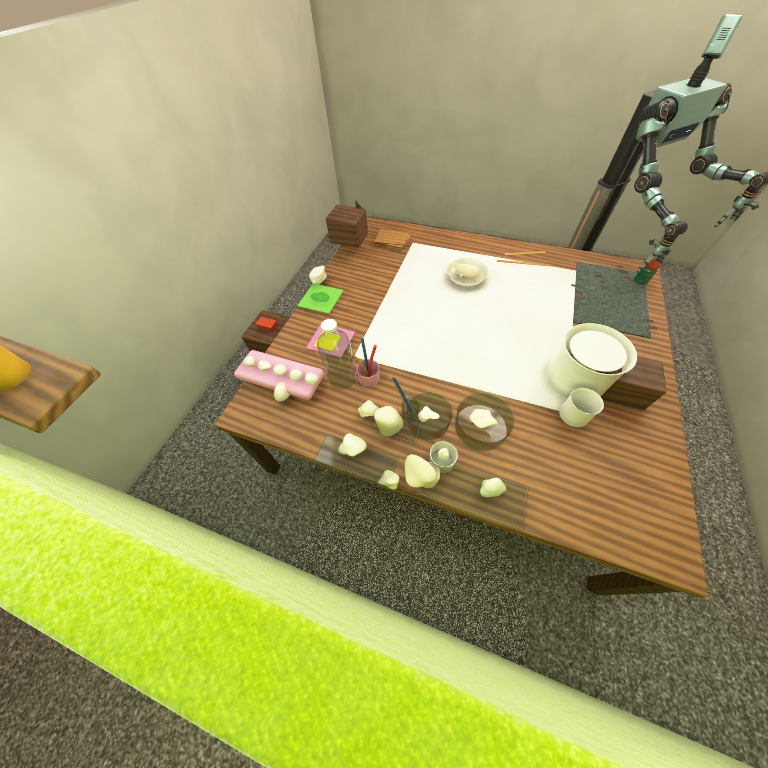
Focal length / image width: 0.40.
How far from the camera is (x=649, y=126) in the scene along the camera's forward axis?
173.0 centimetres

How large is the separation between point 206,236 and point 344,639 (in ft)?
8.453

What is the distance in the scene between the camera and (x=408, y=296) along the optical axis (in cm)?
204.4

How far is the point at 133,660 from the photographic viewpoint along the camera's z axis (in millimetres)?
298

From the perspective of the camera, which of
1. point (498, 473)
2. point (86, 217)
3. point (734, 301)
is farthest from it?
point (734, 301)

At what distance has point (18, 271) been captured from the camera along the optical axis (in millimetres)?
1392

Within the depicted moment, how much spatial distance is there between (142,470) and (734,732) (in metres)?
3.431

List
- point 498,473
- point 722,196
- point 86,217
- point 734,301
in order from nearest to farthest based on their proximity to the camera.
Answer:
1. point 498,473
2. point 86,217
3. point 734,301
4. point 722,196

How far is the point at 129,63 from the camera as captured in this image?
1569 millimetres

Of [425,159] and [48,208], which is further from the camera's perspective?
[425,159]

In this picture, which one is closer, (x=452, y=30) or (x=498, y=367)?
(x=498, y=367)

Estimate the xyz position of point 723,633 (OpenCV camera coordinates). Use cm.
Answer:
(169.9, 124.9, 164.0)

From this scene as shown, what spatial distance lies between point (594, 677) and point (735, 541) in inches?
45.31

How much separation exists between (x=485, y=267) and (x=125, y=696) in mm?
3016

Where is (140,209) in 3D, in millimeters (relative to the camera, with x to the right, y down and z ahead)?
(-1329, -952, 1788)

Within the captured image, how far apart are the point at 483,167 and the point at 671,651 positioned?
12.186 feet

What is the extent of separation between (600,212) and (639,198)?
3.072 ft

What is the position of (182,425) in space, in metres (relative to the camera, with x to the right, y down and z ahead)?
(-1.497, 0.308, 2.433)

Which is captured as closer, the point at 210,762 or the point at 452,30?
the point at 210,762

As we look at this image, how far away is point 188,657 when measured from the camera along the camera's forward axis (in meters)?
0.298

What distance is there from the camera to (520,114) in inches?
106.69

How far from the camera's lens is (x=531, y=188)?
10.198 feet

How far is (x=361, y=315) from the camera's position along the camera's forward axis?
198.0cm
